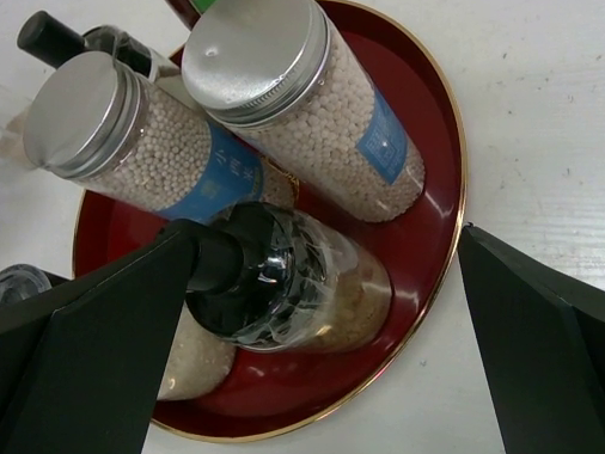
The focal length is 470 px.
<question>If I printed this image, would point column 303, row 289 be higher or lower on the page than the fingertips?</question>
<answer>lower</answer>
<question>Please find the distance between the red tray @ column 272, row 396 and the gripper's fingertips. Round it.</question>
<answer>7 in</answer>
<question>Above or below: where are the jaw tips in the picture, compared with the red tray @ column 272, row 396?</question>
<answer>above</answer>
